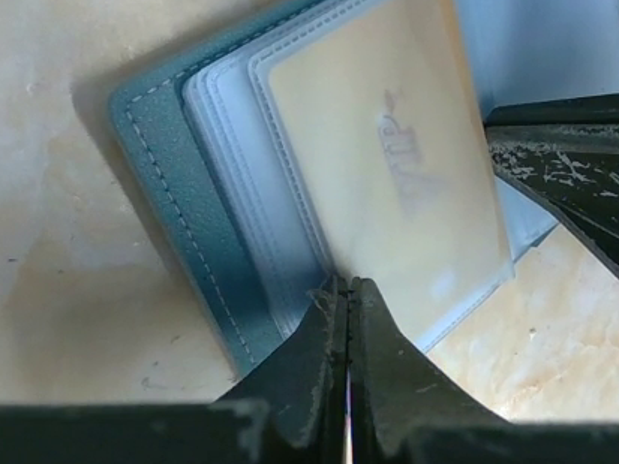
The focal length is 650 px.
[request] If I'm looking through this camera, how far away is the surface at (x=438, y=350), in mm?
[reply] 193 mm
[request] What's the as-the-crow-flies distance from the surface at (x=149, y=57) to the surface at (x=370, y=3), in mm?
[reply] 49 mm
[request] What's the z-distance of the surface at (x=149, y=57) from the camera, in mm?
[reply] 121 mm
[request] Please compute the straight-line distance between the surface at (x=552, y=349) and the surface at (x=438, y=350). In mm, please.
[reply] 64 mm
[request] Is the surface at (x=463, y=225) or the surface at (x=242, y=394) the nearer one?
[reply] the surface at (x=242, y=394)
